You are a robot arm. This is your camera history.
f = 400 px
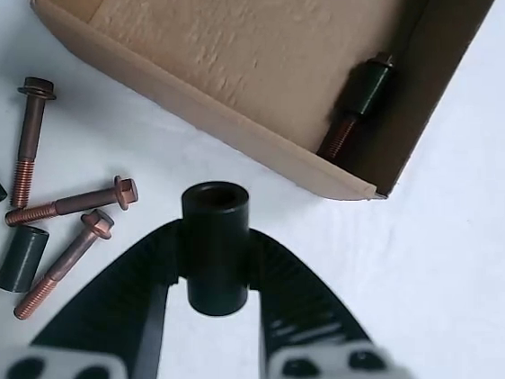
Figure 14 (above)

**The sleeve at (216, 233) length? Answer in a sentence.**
End to end, the sleeve at (216, 233) spans about 0.044 m.

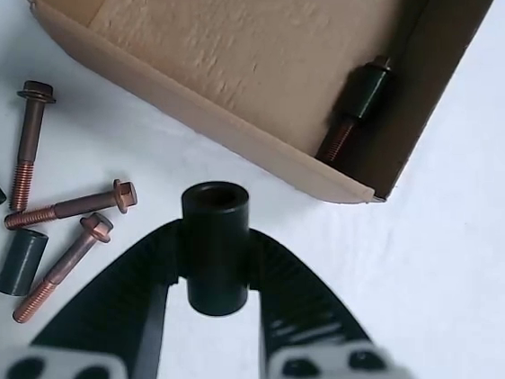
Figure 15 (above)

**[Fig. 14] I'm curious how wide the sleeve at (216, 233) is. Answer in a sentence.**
In reality, the sleeve at (216, 233) is 0.019 m wide.

